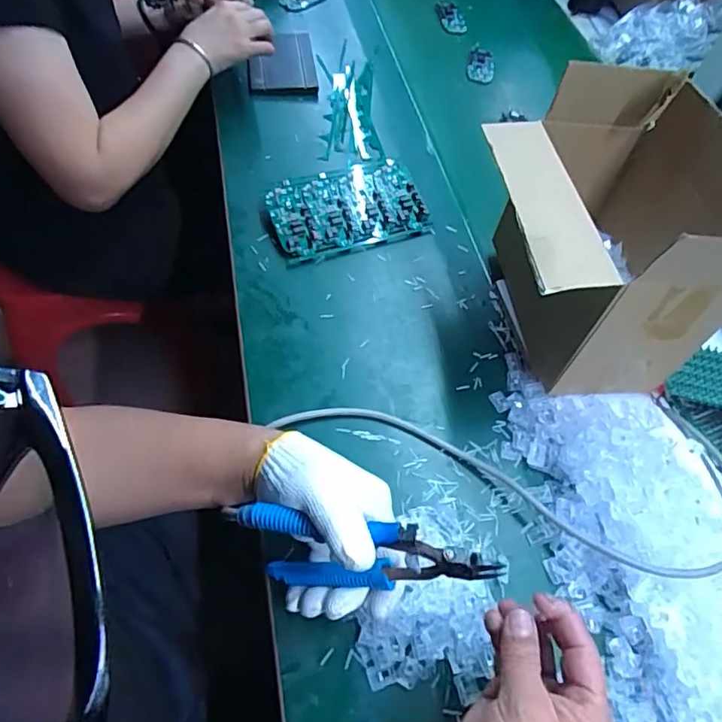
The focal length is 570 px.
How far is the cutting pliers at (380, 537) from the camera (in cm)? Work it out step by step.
Opposite edges: (239, 524), (500, 564)
True span parallel to the image plane ≈ 19.1 cm
Apparent span = √((500 - 239)² + (564 - 524)²) = 264 px
Distance from the camera = focal length × true span / apparent span = 570 × 19.1 / 264 = 41.2 cm
